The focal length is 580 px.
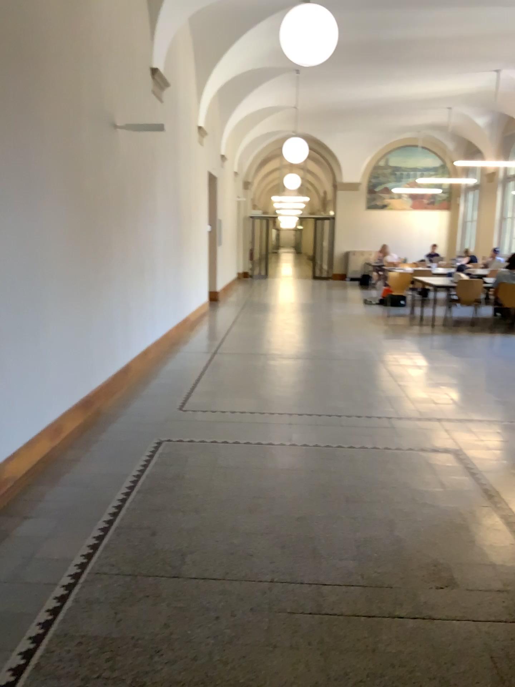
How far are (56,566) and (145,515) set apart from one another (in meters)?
0.56

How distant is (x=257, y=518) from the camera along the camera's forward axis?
9.91ft

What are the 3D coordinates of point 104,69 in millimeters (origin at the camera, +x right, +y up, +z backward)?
(-1245, 2182, -4742)

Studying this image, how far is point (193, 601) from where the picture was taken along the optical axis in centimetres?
234

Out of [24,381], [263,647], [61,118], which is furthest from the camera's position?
[61,118]

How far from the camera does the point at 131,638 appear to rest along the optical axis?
2.11 m

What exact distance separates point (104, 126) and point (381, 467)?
343 cm

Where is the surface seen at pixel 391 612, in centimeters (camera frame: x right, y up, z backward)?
(54, -109, -230)

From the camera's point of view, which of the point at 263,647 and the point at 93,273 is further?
the point at 93,273

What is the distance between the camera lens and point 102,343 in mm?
4848

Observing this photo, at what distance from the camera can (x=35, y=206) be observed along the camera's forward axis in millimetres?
3451

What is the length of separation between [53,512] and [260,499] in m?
1.10

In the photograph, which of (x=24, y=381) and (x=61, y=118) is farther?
(x=61, y=118)

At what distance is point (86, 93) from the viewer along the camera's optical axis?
4.32 metres

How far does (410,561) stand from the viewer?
265 cm

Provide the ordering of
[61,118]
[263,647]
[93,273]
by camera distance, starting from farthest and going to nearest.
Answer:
[93,273] → [61,118] → [263,647]

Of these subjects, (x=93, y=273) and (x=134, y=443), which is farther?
(x=93, y=273)

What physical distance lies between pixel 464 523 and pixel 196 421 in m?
2.20

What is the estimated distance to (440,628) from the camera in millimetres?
2205

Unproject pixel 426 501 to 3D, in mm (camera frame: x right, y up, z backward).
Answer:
(952, -928, -3236)

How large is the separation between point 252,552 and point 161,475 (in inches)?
40.3

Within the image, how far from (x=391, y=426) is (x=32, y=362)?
2659 millimetres

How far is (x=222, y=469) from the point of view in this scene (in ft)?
11.9
